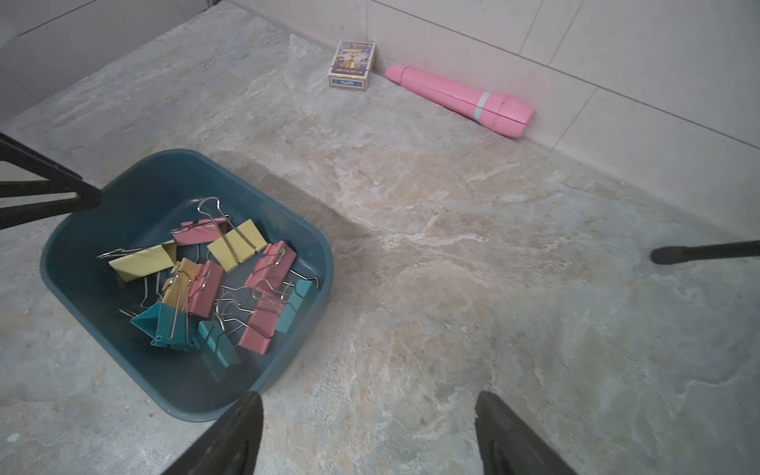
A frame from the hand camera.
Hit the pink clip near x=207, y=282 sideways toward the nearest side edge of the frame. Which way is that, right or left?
left

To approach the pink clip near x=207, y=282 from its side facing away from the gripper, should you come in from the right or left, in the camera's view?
left

